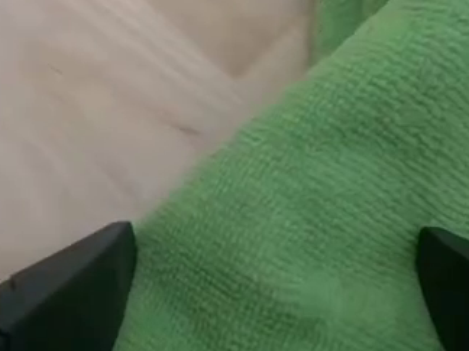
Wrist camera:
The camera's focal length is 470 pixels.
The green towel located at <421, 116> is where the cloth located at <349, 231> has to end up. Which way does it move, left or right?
right
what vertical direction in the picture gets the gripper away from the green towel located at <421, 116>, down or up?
down
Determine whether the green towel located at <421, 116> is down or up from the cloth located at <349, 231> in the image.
up
